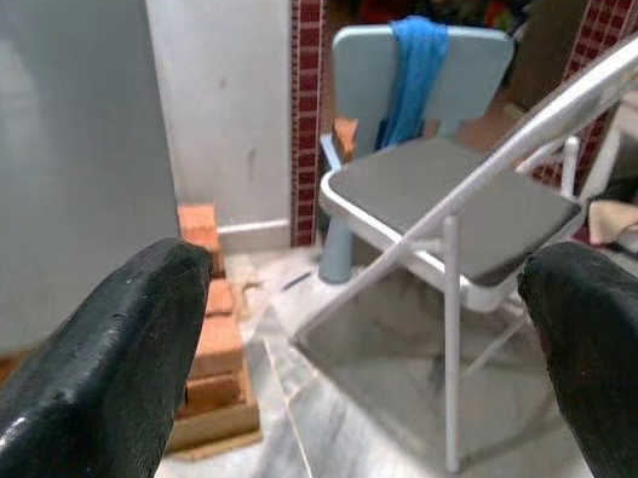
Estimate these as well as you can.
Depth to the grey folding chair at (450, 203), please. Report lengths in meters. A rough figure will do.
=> 0.63
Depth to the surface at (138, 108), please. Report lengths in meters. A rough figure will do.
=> 0.65
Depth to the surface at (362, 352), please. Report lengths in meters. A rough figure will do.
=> 1.05
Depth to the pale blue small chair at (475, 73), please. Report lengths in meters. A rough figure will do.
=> 0.96
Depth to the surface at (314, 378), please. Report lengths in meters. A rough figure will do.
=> 1.00
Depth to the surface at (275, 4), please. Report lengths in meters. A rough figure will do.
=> 1.01
